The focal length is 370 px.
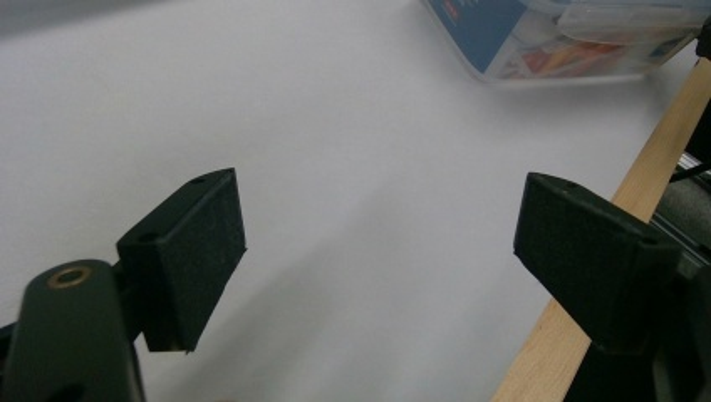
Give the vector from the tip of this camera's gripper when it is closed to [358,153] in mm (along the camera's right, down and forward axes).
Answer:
(-4, -20, 82)

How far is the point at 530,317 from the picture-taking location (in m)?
0.164

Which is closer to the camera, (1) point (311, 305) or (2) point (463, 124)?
(1) point (311, 305)

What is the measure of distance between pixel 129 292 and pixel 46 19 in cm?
19.6

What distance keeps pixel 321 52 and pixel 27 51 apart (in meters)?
0.146

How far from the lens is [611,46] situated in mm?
253

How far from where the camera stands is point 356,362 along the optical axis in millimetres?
136

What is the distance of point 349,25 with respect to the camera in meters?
0.247

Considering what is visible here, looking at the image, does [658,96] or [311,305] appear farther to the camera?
[658,96]

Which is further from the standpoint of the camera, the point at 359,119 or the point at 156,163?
the point at 359,119

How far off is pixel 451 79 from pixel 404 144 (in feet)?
0.251

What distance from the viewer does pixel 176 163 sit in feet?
0.527

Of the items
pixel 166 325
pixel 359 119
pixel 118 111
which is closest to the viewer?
pixel 166 325

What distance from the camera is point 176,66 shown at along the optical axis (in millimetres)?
190

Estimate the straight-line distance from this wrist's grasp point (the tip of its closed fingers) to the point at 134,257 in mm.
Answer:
63

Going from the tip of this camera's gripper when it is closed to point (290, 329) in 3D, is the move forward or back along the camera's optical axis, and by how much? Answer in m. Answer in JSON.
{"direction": "forward", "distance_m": 0.029}

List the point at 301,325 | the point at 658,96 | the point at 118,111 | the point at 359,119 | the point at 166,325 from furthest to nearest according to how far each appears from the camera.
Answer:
the point at 658,96, the point at 359,119, the point at 118,111, the point at 301,325, the point at 166,325

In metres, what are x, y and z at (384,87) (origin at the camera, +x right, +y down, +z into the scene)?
(0.018, -0.070, 0.223)

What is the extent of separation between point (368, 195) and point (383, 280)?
0.142ft

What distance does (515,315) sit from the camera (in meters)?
0.163

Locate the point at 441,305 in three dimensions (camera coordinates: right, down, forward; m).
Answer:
(0.037, 0.045, 0.157)

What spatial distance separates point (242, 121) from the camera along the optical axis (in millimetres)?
182

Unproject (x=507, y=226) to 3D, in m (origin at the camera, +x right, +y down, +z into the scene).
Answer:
(0.079, 0.013, 0.189)

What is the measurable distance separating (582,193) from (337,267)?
95mm

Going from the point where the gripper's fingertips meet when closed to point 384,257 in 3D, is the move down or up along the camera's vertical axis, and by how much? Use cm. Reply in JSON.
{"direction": "down", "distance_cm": 2.9}

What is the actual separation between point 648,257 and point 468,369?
0.308 feet

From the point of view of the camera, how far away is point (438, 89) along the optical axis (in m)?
0.235
